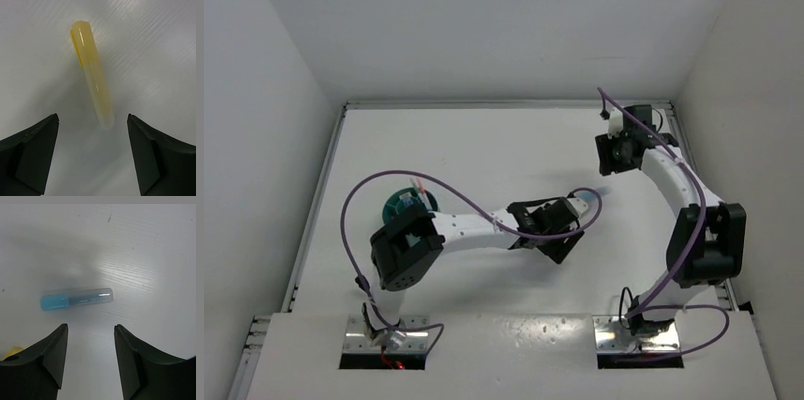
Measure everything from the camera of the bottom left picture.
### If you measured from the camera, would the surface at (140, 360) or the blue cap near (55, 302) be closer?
the surface at (140, 360)

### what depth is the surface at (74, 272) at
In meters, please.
roughly 0.26 m

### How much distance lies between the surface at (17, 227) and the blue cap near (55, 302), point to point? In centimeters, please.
roughly 13 cm

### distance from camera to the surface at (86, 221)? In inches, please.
roughly 10 in

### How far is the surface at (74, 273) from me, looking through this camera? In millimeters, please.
roughly 258 mm

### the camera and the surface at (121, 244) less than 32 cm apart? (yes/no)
yes

